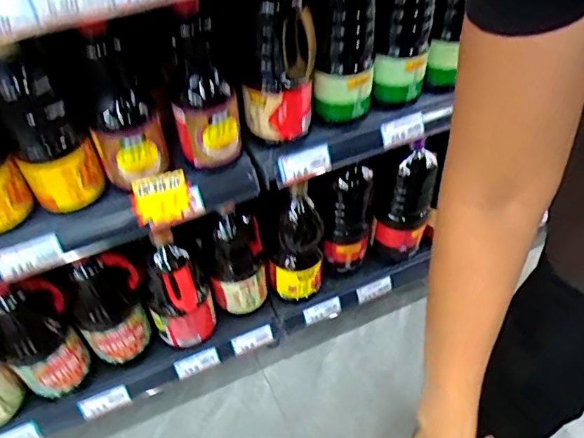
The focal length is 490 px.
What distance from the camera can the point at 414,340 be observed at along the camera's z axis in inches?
41.65

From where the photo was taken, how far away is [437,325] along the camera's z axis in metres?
0.364

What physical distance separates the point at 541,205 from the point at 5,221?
587mm

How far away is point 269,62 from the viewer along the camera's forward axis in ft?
2.022

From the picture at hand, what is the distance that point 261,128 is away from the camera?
684mm

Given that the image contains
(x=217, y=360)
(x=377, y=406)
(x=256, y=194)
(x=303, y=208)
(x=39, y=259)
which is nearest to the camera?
(x=39, y=259)

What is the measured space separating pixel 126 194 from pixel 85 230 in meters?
0.070

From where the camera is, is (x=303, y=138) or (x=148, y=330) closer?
(x=303, y=138)

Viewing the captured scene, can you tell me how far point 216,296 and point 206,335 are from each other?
0.082 meters

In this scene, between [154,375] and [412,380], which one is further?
[412,380]

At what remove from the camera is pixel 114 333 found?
30.09 inches

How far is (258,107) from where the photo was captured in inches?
26.09

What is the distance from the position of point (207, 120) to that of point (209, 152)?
5.5 cm

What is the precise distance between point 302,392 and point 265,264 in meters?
0.297

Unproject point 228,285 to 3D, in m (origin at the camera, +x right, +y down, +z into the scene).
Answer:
(-0.108, 0.113, 0.829)

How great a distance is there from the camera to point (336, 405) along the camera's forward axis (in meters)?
0.982

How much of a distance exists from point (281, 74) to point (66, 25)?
26.6cm

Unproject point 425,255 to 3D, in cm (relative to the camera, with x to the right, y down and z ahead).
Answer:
(27.5, 7.5, 101.4)

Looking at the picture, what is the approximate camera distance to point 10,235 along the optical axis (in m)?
0.600

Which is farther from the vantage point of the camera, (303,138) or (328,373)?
(328,373)

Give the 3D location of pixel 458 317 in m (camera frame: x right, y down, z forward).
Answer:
(0.119, 0.070, 0.350)

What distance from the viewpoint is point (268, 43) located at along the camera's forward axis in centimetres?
59.8

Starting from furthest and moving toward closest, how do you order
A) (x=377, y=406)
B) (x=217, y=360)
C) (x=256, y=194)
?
(x=377, y=406), (x=217, y=360), (x=256, y=194)
